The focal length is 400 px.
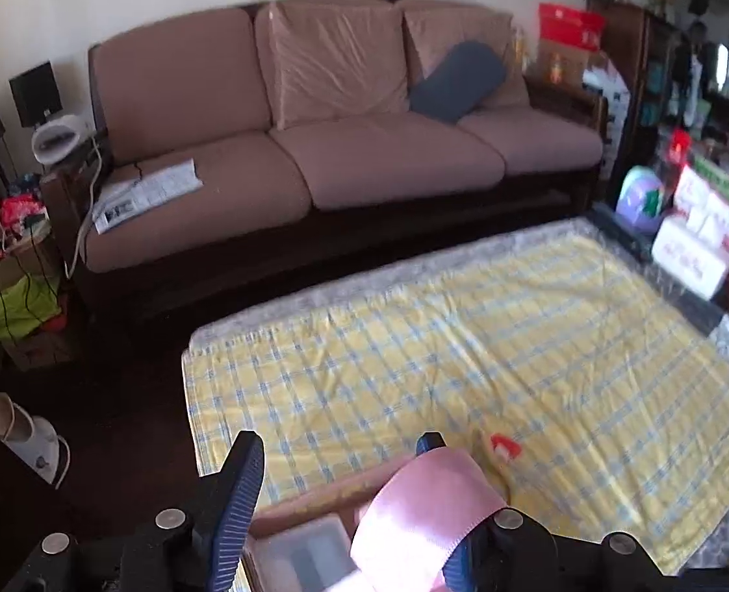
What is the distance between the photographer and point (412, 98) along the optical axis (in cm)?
142.5

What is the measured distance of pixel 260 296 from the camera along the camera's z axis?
3.882 feet

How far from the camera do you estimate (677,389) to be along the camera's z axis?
0.426m

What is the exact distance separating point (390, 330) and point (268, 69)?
119.6 centimetres

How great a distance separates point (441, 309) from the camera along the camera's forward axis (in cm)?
54.1

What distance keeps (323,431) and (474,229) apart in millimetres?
1112

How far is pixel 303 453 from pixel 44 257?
968mm

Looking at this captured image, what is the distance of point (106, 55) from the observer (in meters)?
1.022

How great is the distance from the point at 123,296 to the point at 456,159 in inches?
40.42

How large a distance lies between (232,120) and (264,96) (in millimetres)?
146

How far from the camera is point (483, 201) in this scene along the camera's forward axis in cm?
123.3

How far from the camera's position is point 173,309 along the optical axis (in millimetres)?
1093

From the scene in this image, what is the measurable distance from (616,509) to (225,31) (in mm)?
1640

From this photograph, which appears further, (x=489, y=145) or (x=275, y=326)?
(x=489, y=145)

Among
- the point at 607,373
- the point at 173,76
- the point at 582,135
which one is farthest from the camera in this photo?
the point at 582,135

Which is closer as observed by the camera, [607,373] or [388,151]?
[607,373]

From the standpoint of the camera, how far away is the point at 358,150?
3.572 ft

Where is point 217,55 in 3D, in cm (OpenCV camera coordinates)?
(-49.9, -88.0, 118.2)

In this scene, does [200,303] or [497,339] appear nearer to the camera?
[497,339]

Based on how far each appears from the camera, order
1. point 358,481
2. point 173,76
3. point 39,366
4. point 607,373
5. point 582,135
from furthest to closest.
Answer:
point 582,135
point 173,76
point 39,366
point 607,373
point 358,481

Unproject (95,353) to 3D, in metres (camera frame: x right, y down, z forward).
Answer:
(-0.834, 0.159, 1.038)

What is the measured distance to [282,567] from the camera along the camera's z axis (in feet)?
0.848

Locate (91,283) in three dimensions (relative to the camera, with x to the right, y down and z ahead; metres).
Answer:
(-0.715, -0.053, 0.884)
